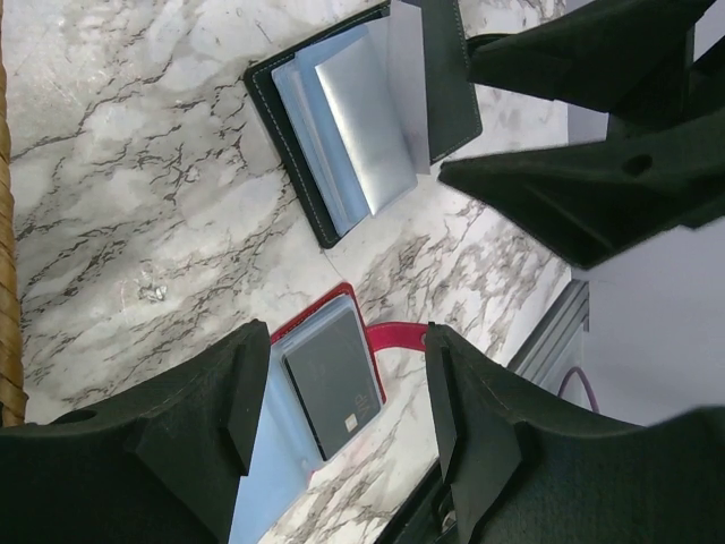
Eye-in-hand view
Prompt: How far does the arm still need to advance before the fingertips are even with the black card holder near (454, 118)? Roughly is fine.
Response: Approximately 0.21 meters.

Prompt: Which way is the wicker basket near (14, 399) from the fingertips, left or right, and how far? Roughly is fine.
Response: For the wicker basket near (14, 399): 0.08 meters left.

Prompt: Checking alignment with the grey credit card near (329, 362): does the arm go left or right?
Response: Left, judging by the image.

